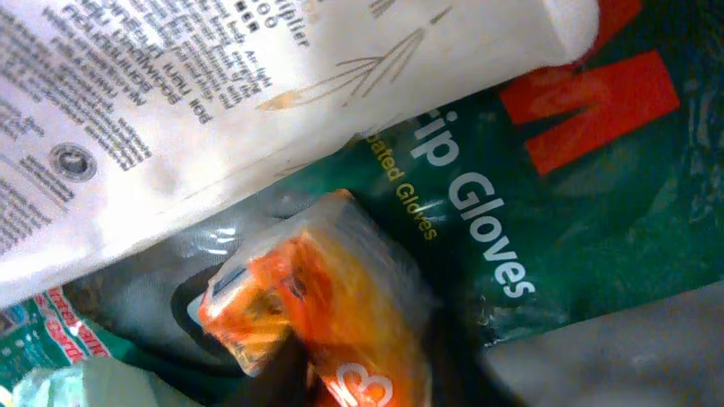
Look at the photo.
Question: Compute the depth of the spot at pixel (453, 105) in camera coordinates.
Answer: 7.8 centimeters

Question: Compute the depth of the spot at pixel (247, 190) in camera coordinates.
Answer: 8.2 centimeters

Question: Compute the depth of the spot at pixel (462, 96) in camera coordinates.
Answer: 7.2 centimeters

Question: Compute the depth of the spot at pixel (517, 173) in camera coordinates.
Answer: 8.1 centimeters

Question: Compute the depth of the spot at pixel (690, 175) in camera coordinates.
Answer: 7.6 centimeters

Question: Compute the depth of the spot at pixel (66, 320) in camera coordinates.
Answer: 12.0 centimeters

